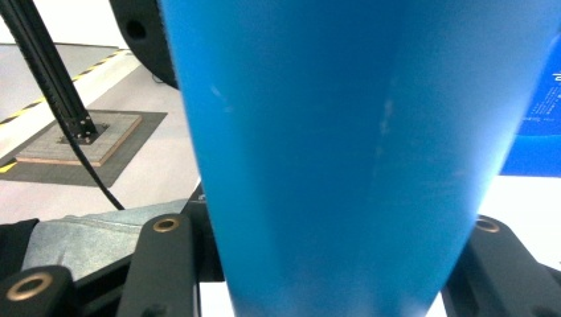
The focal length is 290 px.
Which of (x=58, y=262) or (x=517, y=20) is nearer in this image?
(x=517, y=20)

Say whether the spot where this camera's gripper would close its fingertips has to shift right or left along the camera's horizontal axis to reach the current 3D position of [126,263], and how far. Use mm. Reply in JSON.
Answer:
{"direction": "left", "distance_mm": 48}

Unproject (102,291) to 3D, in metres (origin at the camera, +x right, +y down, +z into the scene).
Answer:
(-0.042, 0.031, 0.067)

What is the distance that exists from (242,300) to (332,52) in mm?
62

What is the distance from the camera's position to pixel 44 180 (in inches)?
49.69

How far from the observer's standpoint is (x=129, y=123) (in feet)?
5.17

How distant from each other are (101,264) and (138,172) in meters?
1.10

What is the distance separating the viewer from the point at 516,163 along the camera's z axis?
240mm

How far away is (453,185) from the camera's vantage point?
4.6 centimetres

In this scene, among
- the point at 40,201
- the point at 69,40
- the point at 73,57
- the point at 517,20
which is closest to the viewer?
the point at 517,20

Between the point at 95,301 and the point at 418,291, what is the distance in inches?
2.85

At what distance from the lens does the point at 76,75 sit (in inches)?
87.00

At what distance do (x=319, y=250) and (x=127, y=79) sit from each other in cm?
242.2

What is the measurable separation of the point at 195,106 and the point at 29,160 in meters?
1.77

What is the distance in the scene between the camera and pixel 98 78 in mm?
2118

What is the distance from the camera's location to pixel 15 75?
7.484ft

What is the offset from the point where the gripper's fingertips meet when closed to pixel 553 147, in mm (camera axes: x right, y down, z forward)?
(209, -15, 115)

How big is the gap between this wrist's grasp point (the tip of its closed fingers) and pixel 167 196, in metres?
1.18

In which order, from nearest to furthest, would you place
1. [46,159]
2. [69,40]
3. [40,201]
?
[40,201], [46,159], [69,40]

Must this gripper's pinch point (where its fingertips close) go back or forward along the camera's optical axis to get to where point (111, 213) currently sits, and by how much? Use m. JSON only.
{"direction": "forward", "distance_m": 0.234}

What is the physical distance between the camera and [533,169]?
244 millimetres

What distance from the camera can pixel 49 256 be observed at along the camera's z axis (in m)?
0.29

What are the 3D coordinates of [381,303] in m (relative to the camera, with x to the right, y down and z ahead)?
(0.023, 0.032, 0.064)

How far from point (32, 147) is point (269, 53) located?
1.89 meters

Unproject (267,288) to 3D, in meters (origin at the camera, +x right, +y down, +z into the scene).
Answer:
(-0.003, 0.029, 0.063)

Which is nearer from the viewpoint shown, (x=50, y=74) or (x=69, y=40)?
(x=50, y=74)

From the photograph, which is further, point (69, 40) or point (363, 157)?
point (69, 40)
